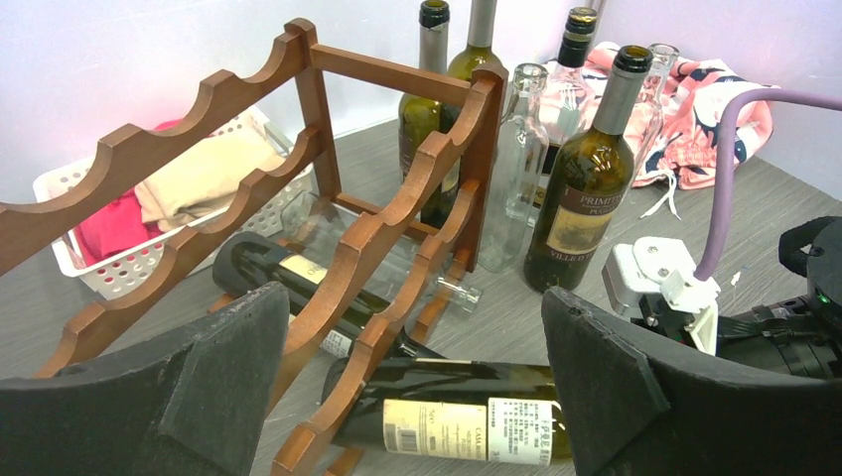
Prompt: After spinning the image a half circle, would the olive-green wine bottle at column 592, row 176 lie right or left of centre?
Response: left

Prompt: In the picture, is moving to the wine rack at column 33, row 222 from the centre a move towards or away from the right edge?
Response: away from

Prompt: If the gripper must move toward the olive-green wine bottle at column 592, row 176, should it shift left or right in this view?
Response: right

